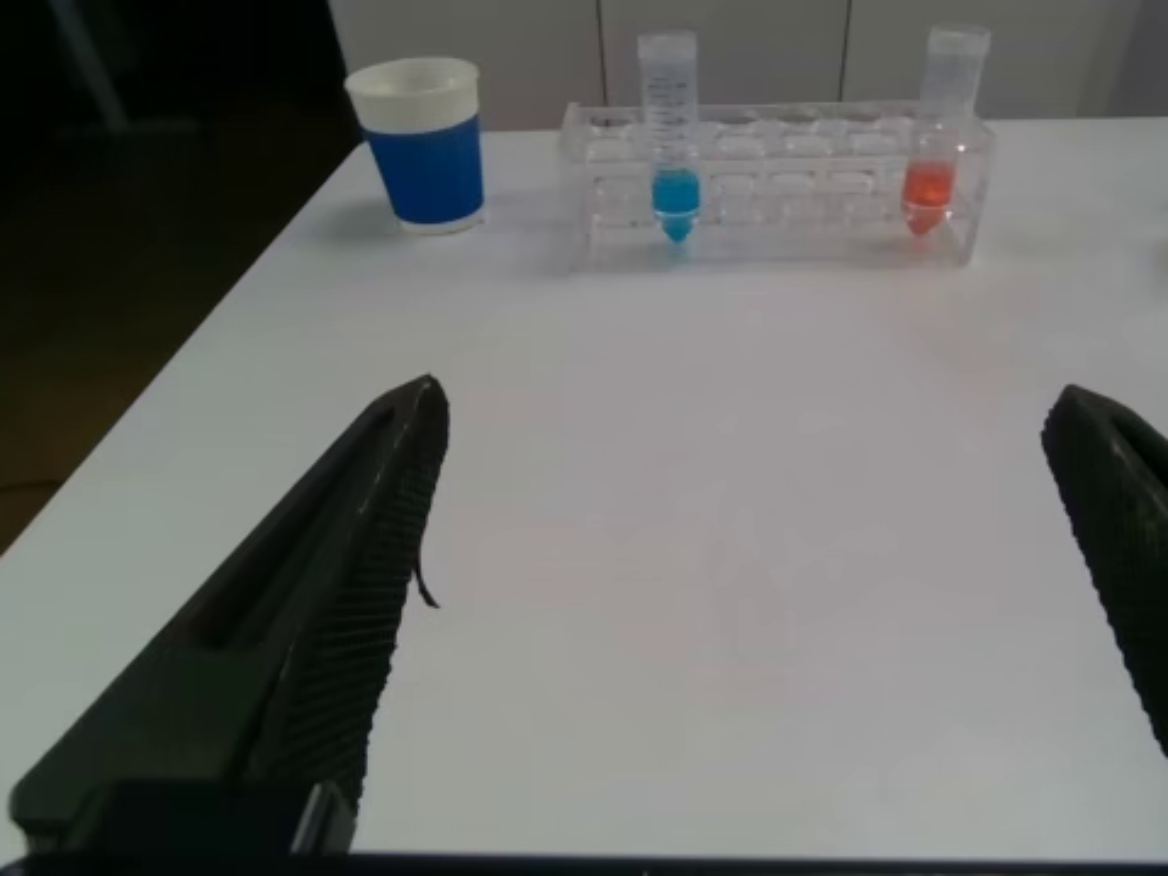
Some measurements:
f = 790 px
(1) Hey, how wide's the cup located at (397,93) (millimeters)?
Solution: The width of the cup located at (397,93) is 64 mm.
